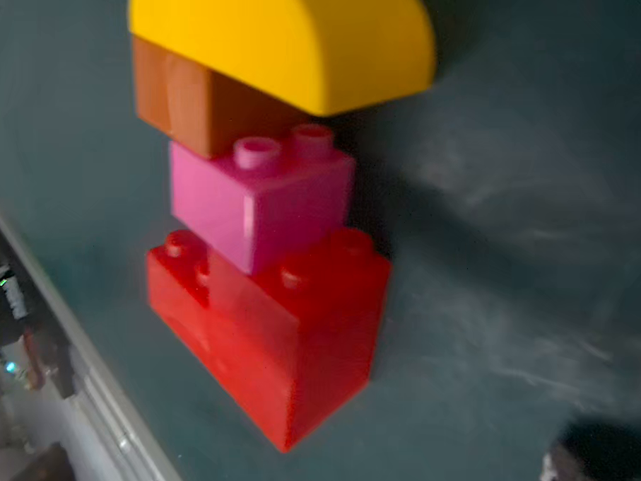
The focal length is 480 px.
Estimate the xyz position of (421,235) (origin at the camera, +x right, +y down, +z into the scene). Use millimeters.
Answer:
(22, -2, 108)

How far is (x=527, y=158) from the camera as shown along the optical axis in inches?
3.42

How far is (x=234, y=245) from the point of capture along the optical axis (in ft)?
0.328

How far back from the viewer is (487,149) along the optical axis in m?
0.092

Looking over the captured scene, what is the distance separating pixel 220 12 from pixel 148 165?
126 millimetres

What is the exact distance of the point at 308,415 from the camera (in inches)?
4.47

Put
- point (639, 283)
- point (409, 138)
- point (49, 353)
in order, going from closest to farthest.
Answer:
point (639, 283) < point (409, 138) < point (49, 353)

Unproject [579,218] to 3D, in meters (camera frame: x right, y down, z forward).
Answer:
(0.044, -0.004, 0.084)

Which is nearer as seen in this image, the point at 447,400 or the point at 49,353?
the point at 447,400

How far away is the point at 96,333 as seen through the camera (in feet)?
1.028

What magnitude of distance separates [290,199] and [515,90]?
4.6 centimetres

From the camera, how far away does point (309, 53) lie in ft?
0.236

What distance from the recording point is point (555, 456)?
0.323 feet

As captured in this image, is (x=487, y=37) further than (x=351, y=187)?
No

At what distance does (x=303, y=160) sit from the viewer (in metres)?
0.105

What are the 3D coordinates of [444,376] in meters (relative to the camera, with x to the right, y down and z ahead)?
(0.028, 0.029, 0.114)

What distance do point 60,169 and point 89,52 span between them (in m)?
0.099

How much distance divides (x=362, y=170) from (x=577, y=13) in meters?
0.053

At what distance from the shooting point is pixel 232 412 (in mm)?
199

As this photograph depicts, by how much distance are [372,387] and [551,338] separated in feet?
0.173

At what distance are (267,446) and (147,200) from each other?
0.106 metres

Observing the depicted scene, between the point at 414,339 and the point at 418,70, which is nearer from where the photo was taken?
the point at 418,70

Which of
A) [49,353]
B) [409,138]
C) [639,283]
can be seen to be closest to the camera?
[639,283]
